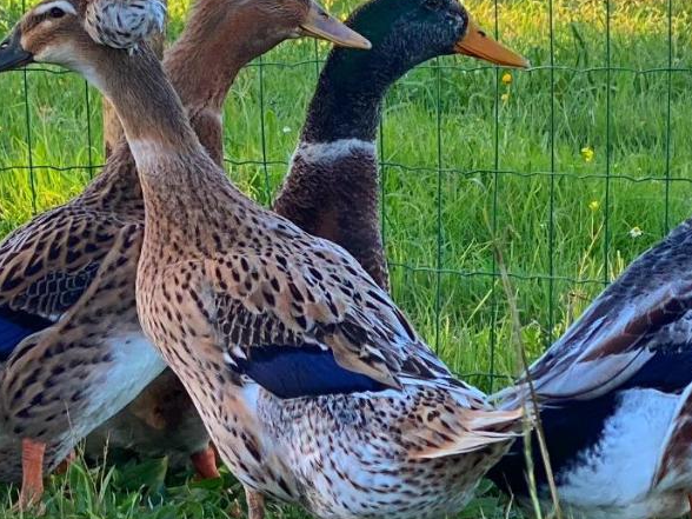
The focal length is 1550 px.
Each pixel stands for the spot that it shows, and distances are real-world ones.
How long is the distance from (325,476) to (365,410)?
174 mm

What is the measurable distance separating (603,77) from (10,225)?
3.57 meters

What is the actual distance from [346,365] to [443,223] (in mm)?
2659

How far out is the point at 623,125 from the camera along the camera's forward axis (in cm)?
741

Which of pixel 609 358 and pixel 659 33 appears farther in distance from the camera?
pixel 659 33

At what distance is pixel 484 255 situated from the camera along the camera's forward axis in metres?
5.86

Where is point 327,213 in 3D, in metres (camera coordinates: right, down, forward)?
(-0.05, -0.13, 4.44)

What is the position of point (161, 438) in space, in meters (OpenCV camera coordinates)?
(-0.52, 0.50, 4.35)

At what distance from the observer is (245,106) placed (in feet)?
25.2

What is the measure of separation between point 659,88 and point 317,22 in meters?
3.89

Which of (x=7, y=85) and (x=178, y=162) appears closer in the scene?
(x=178, y=162)

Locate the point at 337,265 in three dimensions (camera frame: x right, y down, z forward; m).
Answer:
(-0.02, 0.01, 3.73)

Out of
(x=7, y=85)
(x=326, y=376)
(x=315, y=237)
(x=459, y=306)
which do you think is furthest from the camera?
(x=7, y=85)

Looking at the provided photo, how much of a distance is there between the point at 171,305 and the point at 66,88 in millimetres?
5332

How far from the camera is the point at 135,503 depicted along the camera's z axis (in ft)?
13.2

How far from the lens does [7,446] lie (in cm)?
399

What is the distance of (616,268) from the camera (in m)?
5.54

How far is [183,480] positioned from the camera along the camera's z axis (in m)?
4.39

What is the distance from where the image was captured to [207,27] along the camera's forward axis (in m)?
4.44

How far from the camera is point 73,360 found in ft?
12.8

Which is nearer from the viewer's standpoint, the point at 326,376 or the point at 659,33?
the point at 326,376

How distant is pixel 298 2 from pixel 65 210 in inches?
34.3

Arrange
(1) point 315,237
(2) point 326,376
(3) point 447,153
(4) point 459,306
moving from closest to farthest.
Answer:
1. (2) point 326,376
2. (1) point 315,237
3. (4) point 459,306
4. (3) point 447,153
